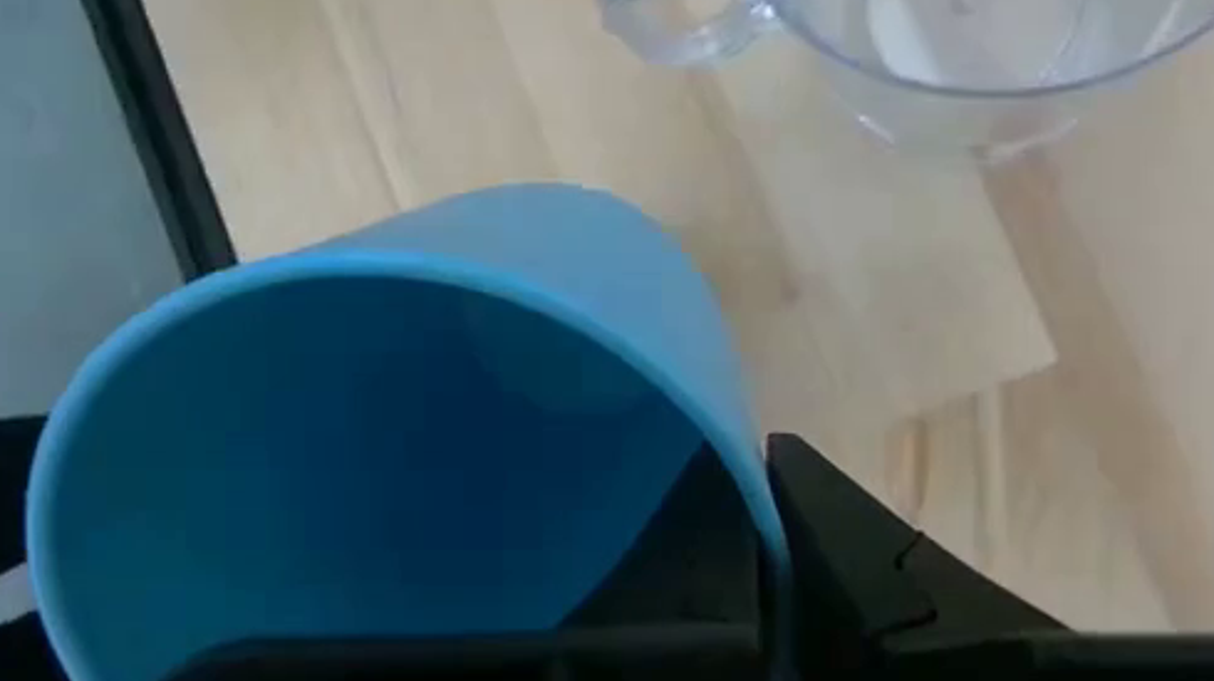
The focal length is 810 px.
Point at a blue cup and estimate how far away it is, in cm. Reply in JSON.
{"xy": [372, 442], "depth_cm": 13.4}
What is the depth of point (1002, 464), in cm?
18.1
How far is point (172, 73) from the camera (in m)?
0.239
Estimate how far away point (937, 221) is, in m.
0.183
